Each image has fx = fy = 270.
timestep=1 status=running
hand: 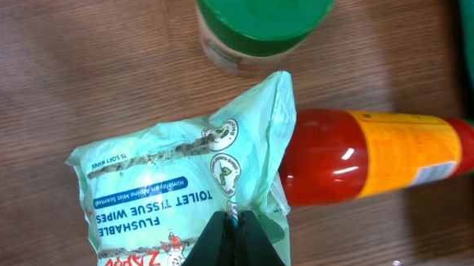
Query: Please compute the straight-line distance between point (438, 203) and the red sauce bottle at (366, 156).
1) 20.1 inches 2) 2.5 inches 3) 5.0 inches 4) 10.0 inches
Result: 3)
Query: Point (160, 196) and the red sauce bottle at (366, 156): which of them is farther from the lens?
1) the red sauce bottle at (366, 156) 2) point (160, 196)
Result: 1)
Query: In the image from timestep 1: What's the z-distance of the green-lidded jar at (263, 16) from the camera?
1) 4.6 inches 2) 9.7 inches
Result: 1)
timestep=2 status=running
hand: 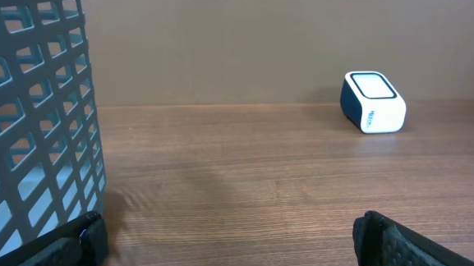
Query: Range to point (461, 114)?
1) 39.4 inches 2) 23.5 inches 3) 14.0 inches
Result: 2)
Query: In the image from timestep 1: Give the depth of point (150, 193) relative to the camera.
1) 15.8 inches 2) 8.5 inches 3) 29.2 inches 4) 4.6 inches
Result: 4)
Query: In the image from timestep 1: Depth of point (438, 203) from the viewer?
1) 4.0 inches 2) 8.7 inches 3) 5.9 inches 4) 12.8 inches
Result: 2)
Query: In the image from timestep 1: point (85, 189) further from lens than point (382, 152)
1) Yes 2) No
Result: 2)
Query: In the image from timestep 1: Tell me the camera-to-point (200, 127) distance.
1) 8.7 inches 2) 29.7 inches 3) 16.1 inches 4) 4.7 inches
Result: 4)
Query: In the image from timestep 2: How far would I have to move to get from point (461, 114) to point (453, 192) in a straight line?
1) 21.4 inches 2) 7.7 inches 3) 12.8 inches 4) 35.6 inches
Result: 3)
